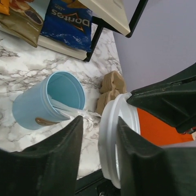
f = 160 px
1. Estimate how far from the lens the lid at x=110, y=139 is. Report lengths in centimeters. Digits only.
13.2
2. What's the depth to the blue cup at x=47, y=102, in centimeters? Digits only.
30.5
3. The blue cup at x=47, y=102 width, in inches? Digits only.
3.7
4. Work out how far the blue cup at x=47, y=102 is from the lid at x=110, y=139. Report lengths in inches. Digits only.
8.2
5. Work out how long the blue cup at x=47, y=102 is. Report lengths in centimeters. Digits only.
18.5
